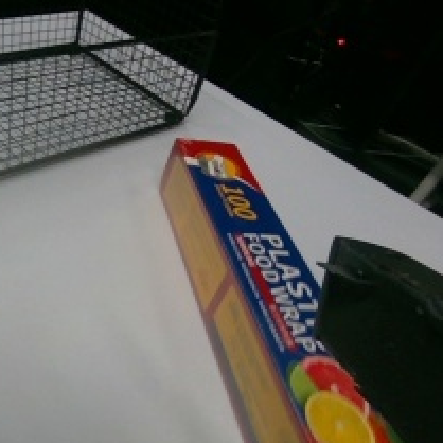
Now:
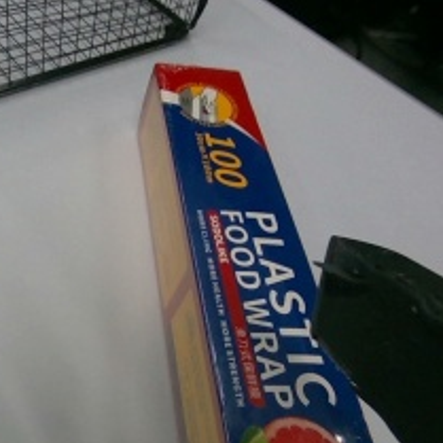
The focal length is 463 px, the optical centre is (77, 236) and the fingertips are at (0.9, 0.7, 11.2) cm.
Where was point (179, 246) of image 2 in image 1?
[215, 260]
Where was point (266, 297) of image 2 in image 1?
[284, 286]
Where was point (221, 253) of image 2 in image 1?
[249, 260]
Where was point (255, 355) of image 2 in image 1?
[285, 320]
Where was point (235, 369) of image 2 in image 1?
[274, 329]
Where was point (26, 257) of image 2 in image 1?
[91, 279]
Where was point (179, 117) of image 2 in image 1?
[200, 174]
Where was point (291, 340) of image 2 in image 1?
[306, 311]
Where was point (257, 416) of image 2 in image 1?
[294, 356]
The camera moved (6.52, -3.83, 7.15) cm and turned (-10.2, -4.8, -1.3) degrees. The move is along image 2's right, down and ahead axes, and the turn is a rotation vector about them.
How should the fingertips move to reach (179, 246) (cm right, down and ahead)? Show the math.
Same point in image 1: (215, 260)
Lens distortion: small
With the camera's turn undone = (215, 260) rotated by (10.2, 4.8, 1.3) degrees = (260, 180)
Disparity in x = 260 - 179 = 81 px
Pixels from centre = 260 - 77 = 183 px
Depth = (focal length * move right - pixels from centre * move ahead) / disparity = (463 * 6.52 - 183 * 7.15) / 81 = (3018.76 - 1308.45) / 81 = 1710.31 / 81 = 21.1 cm
Right of the camera = (x - centre x) * depth / focal length = (179 - 77) * 21.1 / 463 = 4.6 cm
Down from the camera = (y - centre y) * depth / focal length = (246 - 236) * 21.1 / 463 = 0.5 cm
Offset = (right, down, depth) - fingertips = (4.6, 0.5, 21.1) - (0.9, 0.7, 11.2) = (3.7, -0.2, 9.9) cm
Between the fingers? no
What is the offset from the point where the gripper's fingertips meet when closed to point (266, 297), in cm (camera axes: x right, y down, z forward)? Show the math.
Same point in image 1: (284, 286)
Lens distortion: small
With the camera's turn undone = (284, 286) rotated by (10.2, 4.8, 1.3) degrees = (331, 209)
Disparity in y = 209 - 297 = -88 px
Pixels from centre = 209 - 236 = -27 px
Depth = (focal length * move down - pixels from centre * move ahead) / disparity = (463 * (-3.83) - (-27) * 7.15) / (-88) = (-1773.29 - (-193.05)) / (-88) = -1580.24 / (-88) = 18.0 cm
Right of the camera = (x - centre x) * depth / focal length = (266 - 77) * 18.0 / 463 = 7.3 cm
Down from the camera = (y - centre y) * depth / focal length = (297 - 236) * 18.0 / 463 = 2.4 cm
Offset = (right, down, depth) - fingertips = (7.3, 2.4, 18.0) - (0.9, 0.7, 11.2) = (6.4, 1.7, 6.8) cm
Between the fingers? no
